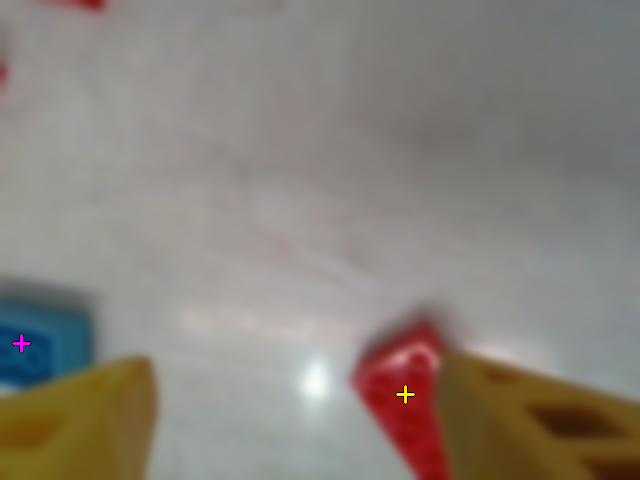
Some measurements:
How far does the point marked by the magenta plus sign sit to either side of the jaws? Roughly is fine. Looks like 122 mm to the left.
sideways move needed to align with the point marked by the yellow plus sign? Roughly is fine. 39 mm to the right, more or less.
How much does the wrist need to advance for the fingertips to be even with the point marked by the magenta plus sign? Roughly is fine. Around 95 mm forward.
